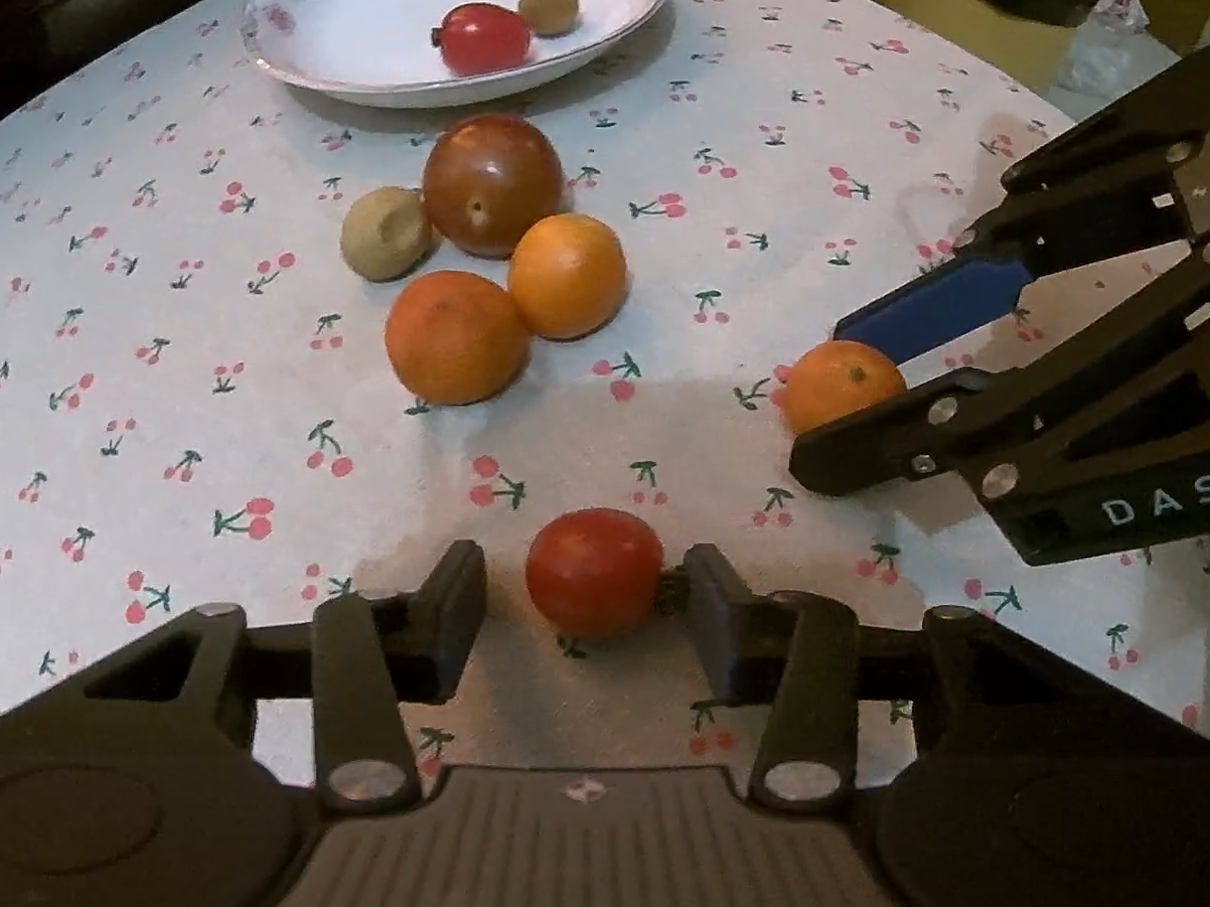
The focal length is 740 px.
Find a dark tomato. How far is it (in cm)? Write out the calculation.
Location: (493, 182)
Endpoints: (434, 230), (545, 136)
Span in the image = √((545 − 434)² + (230 − 136)²) = 145 px
Physical span ≈ 4.2 cm
Distance = focal length × physical span / span in the image = 740 × 4.2 / 145 = 21.4 cm
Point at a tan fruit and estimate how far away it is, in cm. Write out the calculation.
Location: (384, 230)
Endpoints: (341, 253), (426, 217)
Span in the image = √((426 − 341)² + (253 − 217)²) = 92 px
Physical span ≈ 2.7 cm
Distance = focal length × physical span / span in the image = 740 × 2.7 / 92 = 21.7 cm
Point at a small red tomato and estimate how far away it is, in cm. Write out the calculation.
Location: (595, 572)
Endpoints: (525, 573), (662, 573)
Span in the image = 662 − 525 = 137 px
Physical span ≈ 2.8 cm
Distance = focal length × physical span / span in the image = 740 × 2.8 / 137 = 15.1 cm
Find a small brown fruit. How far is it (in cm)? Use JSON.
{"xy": [549, 5], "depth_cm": 26.6}
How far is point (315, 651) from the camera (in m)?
0.089
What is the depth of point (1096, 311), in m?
0.205
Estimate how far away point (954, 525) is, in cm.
17.0
